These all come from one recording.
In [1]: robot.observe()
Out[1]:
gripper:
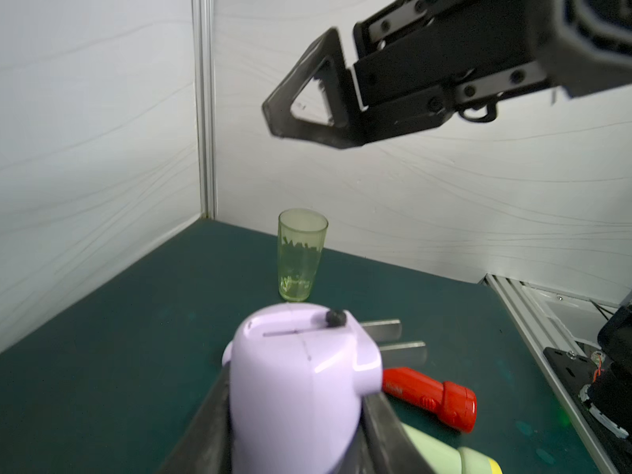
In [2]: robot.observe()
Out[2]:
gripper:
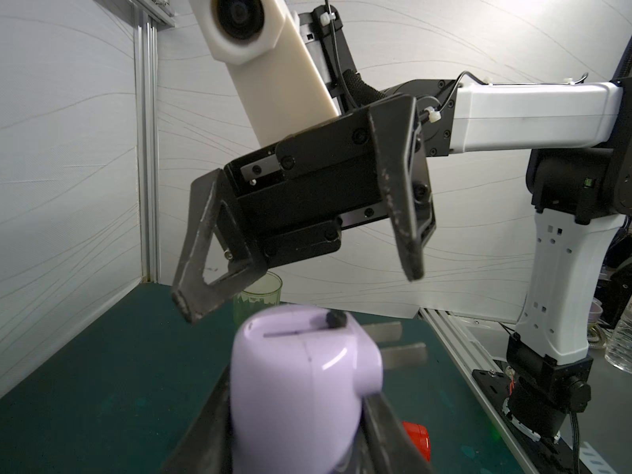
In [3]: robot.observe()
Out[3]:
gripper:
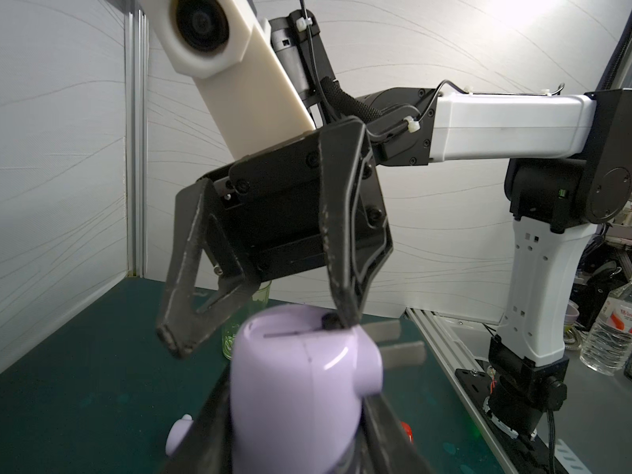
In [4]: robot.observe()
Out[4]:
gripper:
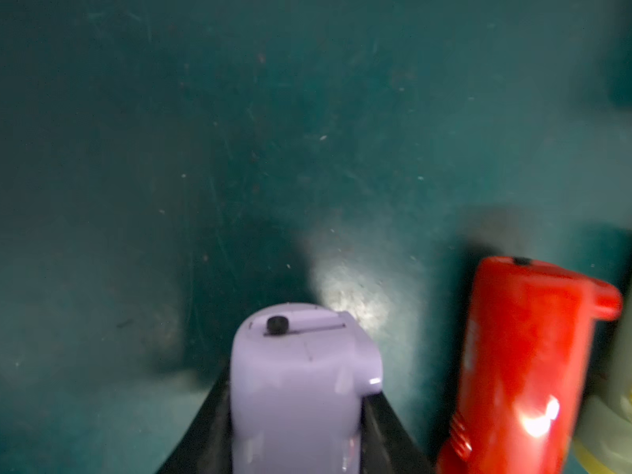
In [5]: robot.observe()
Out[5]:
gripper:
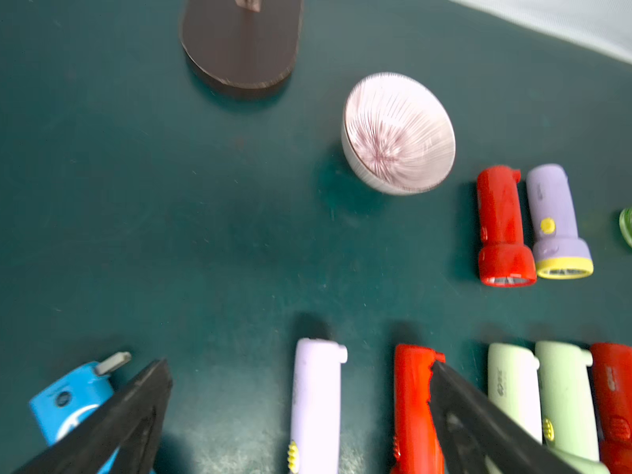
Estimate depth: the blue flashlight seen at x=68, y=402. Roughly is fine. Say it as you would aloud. six inches
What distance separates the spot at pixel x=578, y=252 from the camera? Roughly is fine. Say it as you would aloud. eleven inches
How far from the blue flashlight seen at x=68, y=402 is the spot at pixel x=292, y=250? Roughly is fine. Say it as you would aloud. seven inches
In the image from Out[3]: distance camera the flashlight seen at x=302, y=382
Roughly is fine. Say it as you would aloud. three inches
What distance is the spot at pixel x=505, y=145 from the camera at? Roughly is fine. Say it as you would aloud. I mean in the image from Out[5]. fourteen inches
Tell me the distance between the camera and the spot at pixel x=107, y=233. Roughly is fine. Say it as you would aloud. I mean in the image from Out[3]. twenty-two inches
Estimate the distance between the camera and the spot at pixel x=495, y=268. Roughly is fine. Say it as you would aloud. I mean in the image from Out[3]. twenty-nine inches
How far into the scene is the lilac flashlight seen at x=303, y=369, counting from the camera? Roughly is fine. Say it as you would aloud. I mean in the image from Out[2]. three inches
